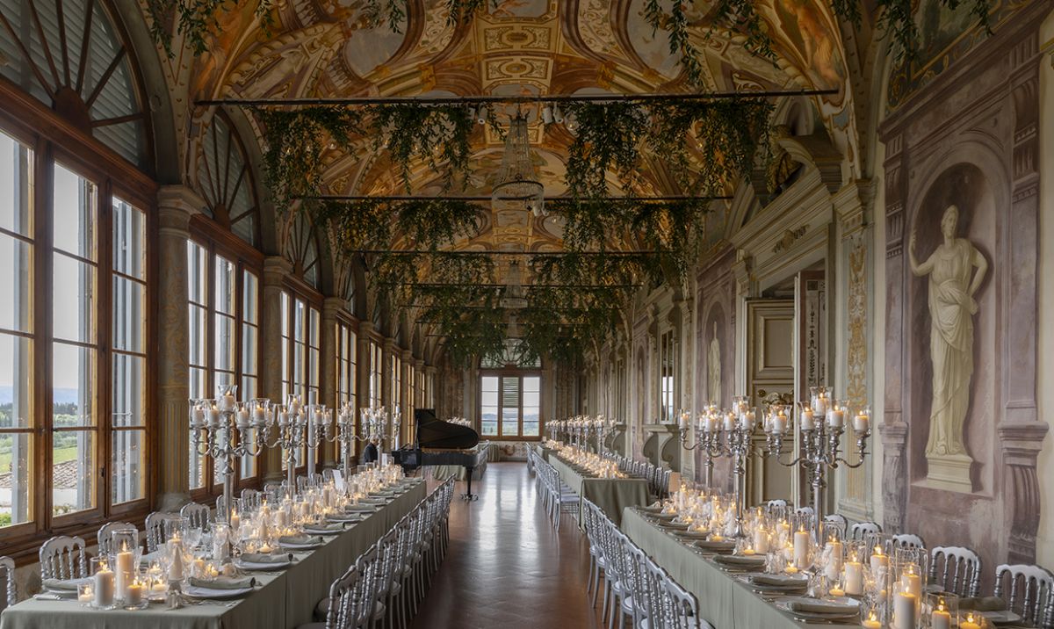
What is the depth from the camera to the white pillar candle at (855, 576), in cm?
461.3
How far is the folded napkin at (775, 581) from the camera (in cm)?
491.8
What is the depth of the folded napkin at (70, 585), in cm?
443.8
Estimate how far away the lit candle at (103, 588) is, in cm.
416.4
